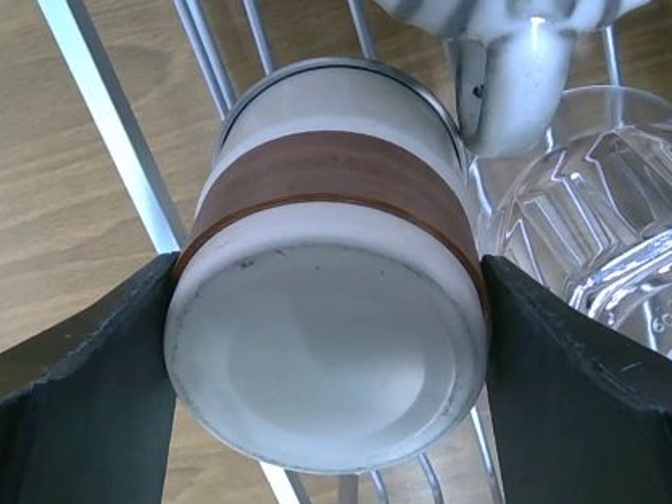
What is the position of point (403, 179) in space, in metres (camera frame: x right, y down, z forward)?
(0.013, -0.014, 0.124)

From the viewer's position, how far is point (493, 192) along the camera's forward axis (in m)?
0.244

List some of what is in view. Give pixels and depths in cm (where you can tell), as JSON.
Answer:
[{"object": "beige cup", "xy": [324, 372], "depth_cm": 12.0}, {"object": "clear glass", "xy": [661, 258]}]

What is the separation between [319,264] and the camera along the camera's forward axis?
109 mm

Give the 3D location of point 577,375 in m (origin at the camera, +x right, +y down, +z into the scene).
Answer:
(0.033, 0.017, 0.086)

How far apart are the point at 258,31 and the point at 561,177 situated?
13.8cm

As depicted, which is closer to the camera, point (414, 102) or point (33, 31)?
point (414, 102)

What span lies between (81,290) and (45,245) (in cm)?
2.6

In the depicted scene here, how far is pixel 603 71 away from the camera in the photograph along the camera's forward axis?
233 mm

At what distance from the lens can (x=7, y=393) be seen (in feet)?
0.233

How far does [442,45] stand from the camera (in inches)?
9.35

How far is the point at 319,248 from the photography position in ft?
0.352

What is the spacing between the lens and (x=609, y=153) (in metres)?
0.148

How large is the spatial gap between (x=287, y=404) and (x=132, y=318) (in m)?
0.036

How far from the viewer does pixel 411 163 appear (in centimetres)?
13.1

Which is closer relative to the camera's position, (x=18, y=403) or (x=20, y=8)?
(x=18, y=403)

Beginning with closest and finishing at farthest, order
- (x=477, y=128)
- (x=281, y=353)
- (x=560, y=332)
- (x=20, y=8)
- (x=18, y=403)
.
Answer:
(x=18, y=403)
(x=560, y=332)
(x=281, y=353)
(x=477, y=128)
(x=20, y=8)
